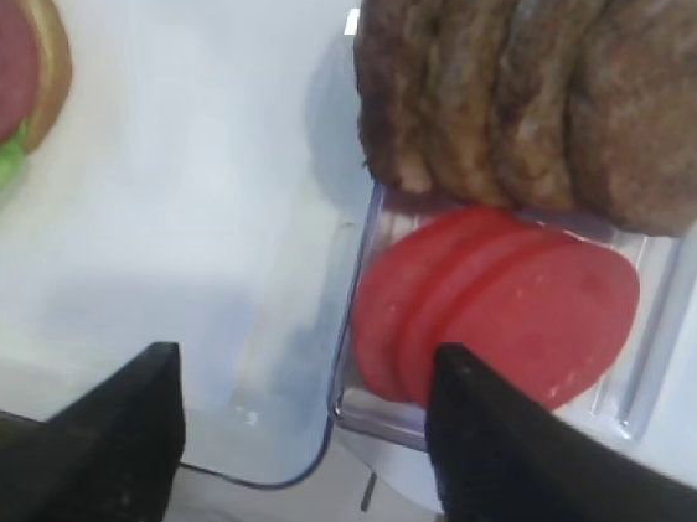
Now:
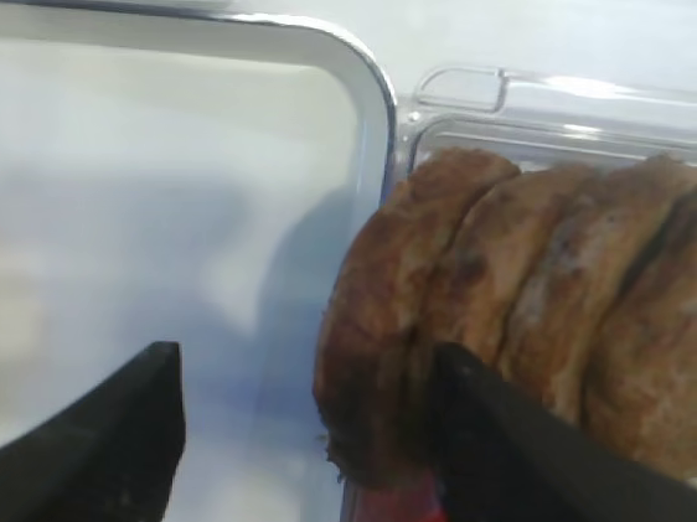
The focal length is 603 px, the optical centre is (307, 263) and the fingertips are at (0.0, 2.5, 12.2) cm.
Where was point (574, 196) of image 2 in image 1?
out of view
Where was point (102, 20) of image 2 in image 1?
out of view
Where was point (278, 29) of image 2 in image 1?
out of view
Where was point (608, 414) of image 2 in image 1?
[585, 111]
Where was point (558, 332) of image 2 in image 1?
[547, 19]
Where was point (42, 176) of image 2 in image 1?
out of view
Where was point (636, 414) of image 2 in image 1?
[606, 103]
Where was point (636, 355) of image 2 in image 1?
[608, 52]
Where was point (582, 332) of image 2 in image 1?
[567, 26]
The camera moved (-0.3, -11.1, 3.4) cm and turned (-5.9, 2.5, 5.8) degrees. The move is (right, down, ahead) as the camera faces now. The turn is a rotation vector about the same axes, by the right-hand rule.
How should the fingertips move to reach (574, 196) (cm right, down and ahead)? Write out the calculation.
Match in image 1: out of view, so can't triangulate
Estimated depth ≈ 14.1 cm
Right of the camera = (x - centre x) * depth / focal length = (574 - 307) * 14.1 / 603 = 6.2 cm
Down from the camera = (y - centre y) * depth / focal length = (196 - 263) * 14.1 / 603 = -1.6 cm
From the fingertips = (right, down, depth) - fingertips = (6.2, -1.6, 14.1) - (0.0, 2.5, 12.2) = (6.2, -4.1, 1.9) cm
If I closed now, would that point be between the fingertips? no
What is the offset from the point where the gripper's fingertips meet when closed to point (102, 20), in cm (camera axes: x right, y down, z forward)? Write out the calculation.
Match in image 1: out of view, so can't triangulate
Estimated depth ≈ 18.9 cm
Right of the camera = (x - centre x) * depth / focal length = (102 - 307) * 18.9 / 603 = -6.4 cm
Down from the camera = (y - centre y) * depth / focal length = (20 - 263) * 18.9 / 603 = -7.6 cm
From the fingertips = (right, down, depth) - fingertips = (-6.4, -7.6, 18.9) - (0.0, 2.5, 12.2) = (-6.4, -10.1, 6.7) cm
If I closed now, would that point be between the fingertips? no
